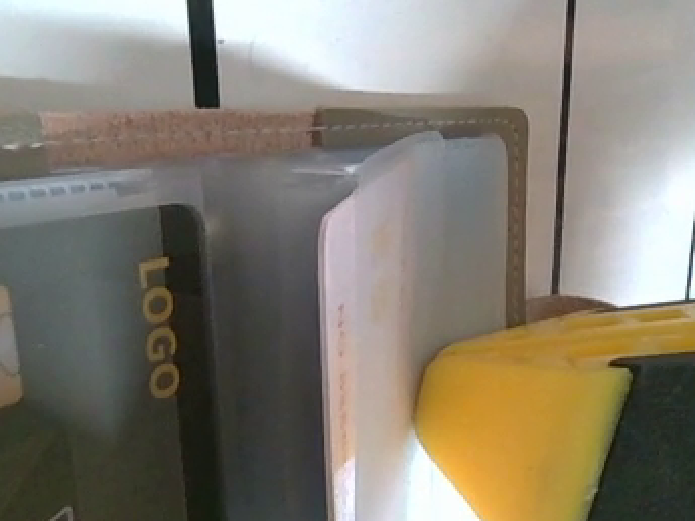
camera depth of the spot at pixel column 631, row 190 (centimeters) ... 21
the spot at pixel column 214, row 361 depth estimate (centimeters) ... 9
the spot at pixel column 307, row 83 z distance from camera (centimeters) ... 11
